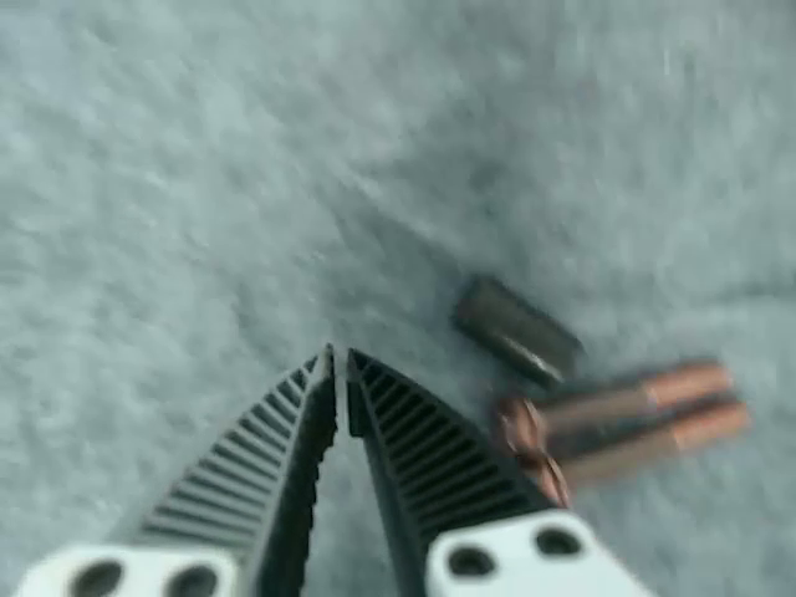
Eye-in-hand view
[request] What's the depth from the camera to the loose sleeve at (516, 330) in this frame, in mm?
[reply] 161
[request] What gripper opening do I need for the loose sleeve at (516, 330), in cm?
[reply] 1.8
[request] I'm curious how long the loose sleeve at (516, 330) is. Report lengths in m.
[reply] 0.040
